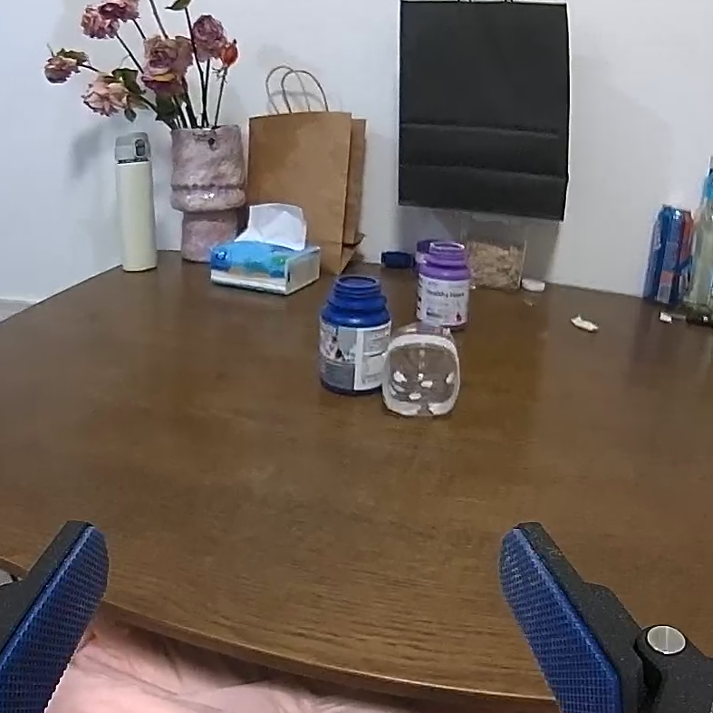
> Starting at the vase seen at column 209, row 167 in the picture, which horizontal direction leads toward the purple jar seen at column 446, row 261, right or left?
Right
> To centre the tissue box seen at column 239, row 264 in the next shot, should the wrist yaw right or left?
Left
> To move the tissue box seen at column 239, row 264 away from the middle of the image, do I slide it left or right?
Left
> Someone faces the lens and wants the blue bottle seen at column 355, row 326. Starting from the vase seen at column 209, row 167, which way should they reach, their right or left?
Left
